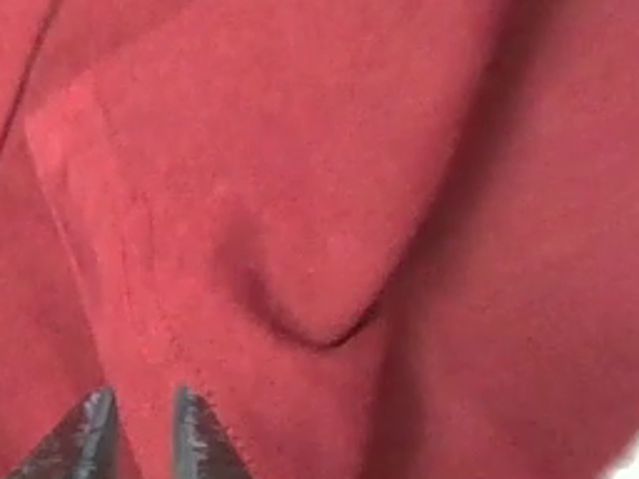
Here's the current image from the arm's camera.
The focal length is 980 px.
1. What is the distance between the camera and pixel (248, 23)?
a. 68 centimeters
b. 30 centimeters
c. 20 centimeters
d. 45 centimeters
c.
2. What depth does the camera see pixel (435, 26) at?
a. 44 centimeters
b. 19 centimeters
c. 29 centimeters
d. 13 centimeters
b.
3. camera to pixel (370, 165) distance pls
a. 10 centimeters
b. 19 centimeters
b.
4. Find the real distance, not the image one, between pixel (435, 26) and pixel (298, 245).
a. 5 centimeters
b. 3 centimeters
a.
5. From where this photo was taken, how far away is pixel (298, 358)?
a. 20 centimeters
b. 40 centimeters
c. 10 centimeters
a.
